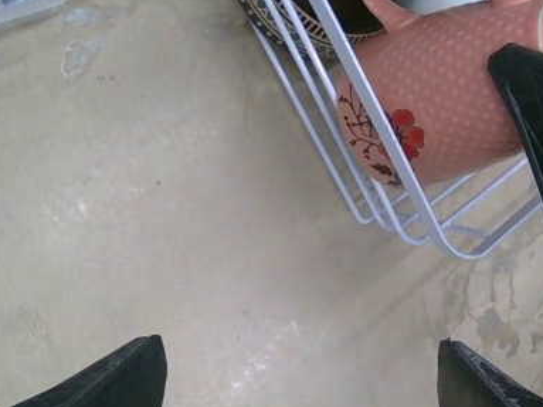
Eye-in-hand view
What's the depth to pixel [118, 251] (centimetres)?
34.2 cm
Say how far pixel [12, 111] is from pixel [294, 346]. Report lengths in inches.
8.1 in
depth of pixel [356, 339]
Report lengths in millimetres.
397 mm
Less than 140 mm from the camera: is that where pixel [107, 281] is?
no
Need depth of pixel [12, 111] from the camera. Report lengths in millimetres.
325 mm
